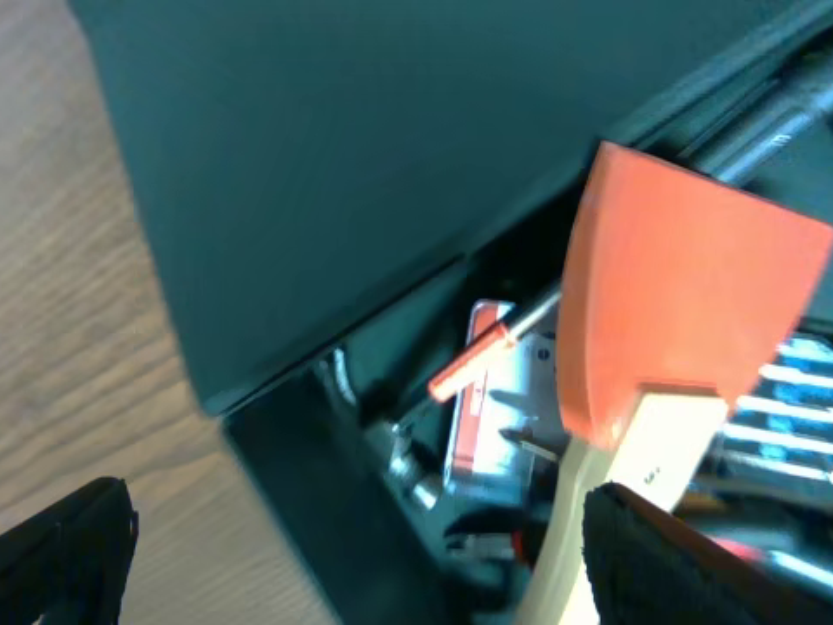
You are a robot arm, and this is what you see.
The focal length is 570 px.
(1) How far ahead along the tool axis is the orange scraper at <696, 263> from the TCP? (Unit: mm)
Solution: I'd say 59mm.
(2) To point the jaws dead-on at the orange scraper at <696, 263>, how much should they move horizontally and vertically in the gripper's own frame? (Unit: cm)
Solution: Go 8.4cm to the right and 2.3cm up.
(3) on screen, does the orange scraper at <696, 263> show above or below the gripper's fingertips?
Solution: The orange scraper at <696, 263> appears above the gripper's fingertips in the shot.
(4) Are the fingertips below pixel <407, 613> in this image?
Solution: No.
